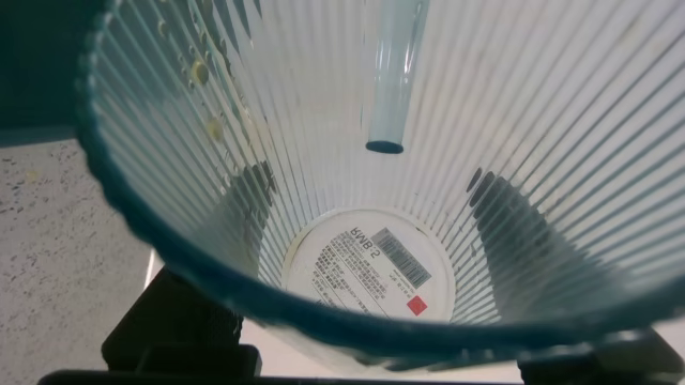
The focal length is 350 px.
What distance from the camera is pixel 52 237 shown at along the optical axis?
0.24 meters

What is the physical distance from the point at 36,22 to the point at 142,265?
1.099ft

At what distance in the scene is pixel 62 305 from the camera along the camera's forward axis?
28.2 centimetres

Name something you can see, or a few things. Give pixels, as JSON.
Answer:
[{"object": "cup", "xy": [364, 139]}]

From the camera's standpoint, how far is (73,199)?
23.7cm

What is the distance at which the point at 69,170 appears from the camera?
0.721 ft

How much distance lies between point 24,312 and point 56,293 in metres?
0.03

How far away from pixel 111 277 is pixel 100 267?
0.099 feet

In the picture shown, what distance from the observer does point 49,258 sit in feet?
0.80

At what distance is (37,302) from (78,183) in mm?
99

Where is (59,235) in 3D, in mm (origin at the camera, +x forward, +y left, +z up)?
(241, 197, -28)

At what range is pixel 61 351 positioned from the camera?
0.31 m

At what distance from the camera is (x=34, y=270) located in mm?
234

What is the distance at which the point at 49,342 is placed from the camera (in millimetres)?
290

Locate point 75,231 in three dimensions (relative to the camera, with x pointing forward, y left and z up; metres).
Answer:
(0.254, 0.195, -0.026)
